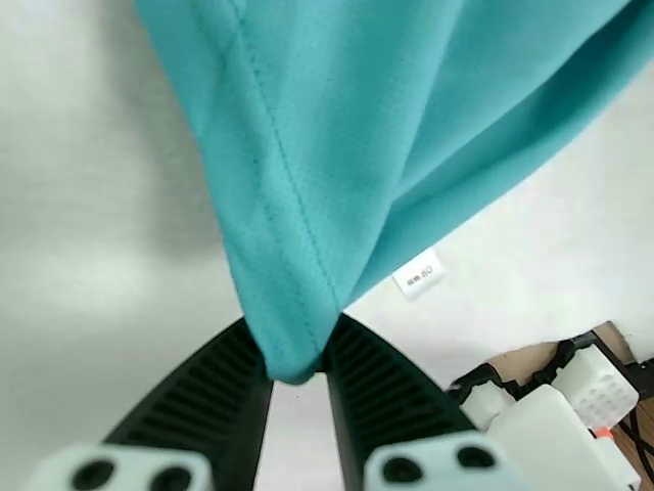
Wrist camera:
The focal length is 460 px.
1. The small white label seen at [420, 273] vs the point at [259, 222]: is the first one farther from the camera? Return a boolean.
True
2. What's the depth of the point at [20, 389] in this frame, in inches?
Somewhere near 6.4 inches.
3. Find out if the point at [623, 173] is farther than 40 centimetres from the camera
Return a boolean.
False
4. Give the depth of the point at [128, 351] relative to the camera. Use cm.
Roughly 16.5 centimetres.
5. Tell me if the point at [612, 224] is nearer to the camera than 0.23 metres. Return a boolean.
True
